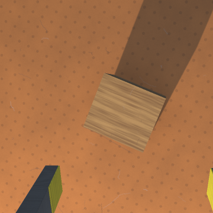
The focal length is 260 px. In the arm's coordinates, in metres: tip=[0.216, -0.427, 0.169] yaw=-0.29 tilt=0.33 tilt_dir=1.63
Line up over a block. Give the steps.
Block: pixel (124, 111)
Where the gripper would land: (146, 144)
Error right in the picture ≈ -0.017 m
Error up in the picture ≈ 0.039 m
Picture right, in the arm's axes = (cos(yaw), sin(yaw)) = (cos(-0.29), sin(-0.29)) = (0.958, -0.286)
Picture up, in the arm's axes = (-sin(yaw), cos(yaw)) = (0.286, 0.958)
Move = error right × picture right + error up × picture up = -0.017 × (0.958, -0.286) + 0.039 × (0.286, 0.958) = (-0.005, 0.042) m
New position = tip + move = (0.216, -0.427) + (-0.005, 0.042) = (0.211, -0.385) m
Length of the move = √((-0.005)² + 0.042²) = 0.042 m
Lined up to begin with (within 0.02 m)? 0.042 ≥ 0.02, so no
